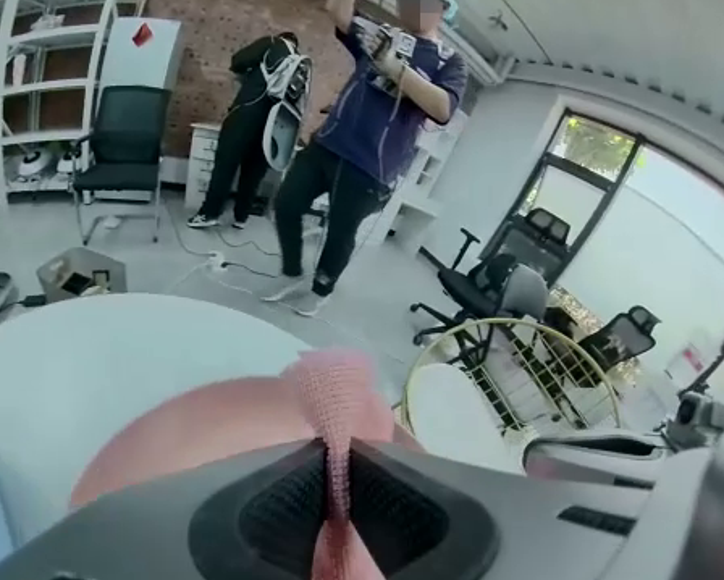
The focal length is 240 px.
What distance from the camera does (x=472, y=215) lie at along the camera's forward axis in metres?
2.78

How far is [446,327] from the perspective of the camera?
5.211 feet

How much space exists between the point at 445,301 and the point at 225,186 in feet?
6.85

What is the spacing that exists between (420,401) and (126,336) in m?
0.55

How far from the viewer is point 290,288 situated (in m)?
1.38

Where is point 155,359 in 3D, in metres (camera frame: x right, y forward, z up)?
(-0.182, 0.167, -0.058)

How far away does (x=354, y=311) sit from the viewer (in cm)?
155.4

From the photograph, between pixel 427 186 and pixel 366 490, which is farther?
pixel 427 186

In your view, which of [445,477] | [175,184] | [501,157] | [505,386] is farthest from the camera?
[501,157]

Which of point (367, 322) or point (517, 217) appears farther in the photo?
point (517, 217)

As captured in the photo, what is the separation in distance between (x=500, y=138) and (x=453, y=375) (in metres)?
3.03

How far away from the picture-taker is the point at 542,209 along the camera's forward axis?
5.135ft

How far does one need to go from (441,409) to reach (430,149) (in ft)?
9.66

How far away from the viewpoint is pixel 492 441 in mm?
511

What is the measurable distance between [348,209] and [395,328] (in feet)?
2.77

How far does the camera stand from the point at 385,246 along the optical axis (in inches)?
113.16

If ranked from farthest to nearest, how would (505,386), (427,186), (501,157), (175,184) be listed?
(427,186)
(501,157)
(175,184)
(505,386)

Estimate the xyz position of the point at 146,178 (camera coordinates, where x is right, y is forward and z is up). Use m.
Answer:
(-1.179, 1.027, 0.670)

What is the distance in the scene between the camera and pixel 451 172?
297.3cm

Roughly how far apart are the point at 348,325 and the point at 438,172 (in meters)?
2.45

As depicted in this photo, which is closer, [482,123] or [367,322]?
[367,322]

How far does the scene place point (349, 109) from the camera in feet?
2.82

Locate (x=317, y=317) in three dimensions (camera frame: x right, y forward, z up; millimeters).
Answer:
(-249, 1349, -154)
